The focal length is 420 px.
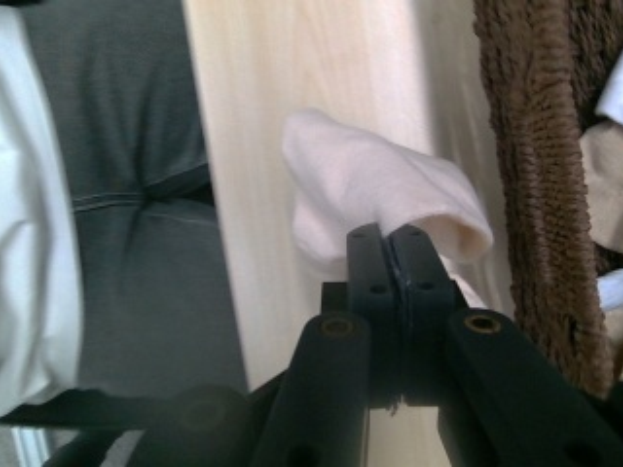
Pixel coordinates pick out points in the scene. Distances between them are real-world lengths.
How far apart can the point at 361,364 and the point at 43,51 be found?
40.5 centimetres

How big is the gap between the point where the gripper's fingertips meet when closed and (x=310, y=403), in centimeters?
6.0

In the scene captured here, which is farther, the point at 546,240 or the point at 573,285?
the point at 546,240

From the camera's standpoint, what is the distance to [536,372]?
0.189 feet

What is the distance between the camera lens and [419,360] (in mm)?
81

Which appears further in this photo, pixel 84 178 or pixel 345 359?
pixel 84 178

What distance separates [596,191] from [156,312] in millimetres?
343

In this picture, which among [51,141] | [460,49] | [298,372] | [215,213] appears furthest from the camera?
[215,213]

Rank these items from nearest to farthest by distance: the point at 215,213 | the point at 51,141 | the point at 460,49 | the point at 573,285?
the point at 573,285 → the point at 460,49 → the point at 51,141 → the point at 215,213

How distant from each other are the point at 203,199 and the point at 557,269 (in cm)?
35.6

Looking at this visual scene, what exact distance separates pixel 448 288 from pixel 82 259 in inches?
14.54

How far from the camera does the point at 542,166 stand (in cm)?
14.8

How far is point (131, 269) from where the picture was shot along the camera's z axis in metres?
0.382

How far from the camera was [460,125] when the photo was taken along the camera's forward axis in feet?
0.793

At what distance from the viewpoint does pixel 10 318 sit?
0.357 m

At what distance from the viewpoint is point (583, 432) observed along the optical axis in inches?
1.86

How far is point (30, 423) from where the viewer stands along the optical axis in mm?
506

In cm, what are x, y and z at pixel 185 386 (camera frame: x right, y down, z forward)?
(-11.2, 13.8, 38.9)

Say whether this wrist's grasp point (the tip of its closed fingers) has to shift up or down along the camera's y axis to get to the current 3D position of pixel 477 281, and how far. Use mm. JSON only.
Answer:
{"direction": "down", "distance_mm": 20}

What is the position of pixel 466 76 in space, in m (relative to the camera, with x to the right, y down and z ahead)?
(0.090, -0.091, 0.239)

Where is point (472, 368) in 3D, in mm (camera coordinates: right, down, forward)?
(24, 20, 61)

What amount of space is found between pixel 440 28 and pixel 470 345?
8.99 inches

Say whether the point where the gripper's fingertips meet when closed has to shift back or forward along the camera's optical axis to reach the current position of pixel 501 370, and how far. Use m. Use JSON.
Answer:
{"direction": "back", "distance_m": 0.053}

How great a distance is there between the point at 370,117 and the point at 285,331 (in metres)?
0.144

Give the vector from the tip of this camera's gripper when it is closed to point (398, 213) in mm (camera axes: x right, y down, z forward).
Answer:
(8, -15, 14)

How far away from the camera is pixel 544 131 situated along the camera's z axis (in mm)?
142

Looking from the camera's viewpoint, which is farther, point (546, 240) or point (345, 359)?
point (546, 240)
